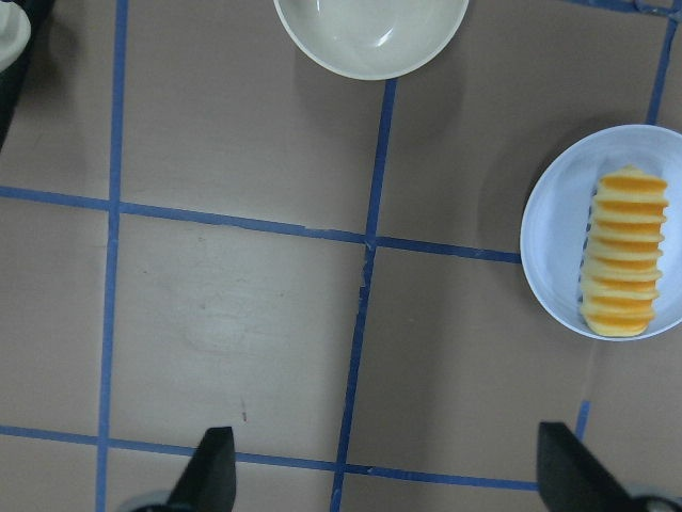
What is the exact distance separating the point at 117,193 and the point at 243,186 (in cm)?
11.7

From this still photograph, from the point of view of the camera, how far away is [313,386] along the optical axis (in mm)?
496

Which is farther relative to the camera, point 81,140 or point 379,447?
point 379,447

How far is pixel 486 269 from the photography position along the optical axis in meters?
0.480

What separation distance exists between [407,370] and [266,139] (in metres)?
0.263

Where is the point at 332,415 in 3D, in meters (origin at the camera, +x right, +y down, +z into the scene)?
(-0.009, 0.162, 0.502)

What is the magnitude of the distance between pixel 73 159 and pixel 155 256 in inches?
4.48

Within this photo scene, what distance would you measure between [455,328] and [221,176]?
0.268 m

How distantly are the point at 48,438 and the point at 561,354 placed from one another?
0.525 m

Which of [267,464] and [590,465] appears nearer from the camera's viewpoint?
[590,465]

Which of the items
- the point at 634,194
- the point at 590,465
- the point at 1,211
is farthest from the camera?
the point at 1,211

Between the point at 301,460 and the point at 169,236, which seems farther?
the point at 301,460

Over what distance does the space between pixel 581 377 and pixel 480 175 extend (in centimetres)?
23.2

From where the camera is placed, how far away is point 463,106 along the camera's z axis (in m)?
0.454

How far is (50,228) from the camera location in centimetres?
46.5

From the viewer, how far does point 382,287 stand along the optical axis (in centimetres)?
48.0

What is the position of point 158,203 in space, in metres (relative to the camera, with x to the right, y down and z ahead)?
(-0.170, -0.049, 0.463)

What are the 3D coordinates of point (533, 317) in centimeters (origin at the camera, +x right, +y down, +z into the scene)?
(19.1, 6.1, 49.0)

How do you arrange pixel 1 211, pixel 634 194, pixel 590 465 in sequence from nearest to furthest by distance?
pixel 590 465
pixel 634 194
pixel 1 211

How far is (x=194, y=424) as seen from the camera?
50.0cm

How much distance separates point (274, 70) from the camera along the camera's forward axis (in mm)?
445

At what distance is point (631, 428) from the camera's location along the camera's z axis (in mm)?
511

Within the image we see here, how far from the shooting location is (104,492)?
511 mm
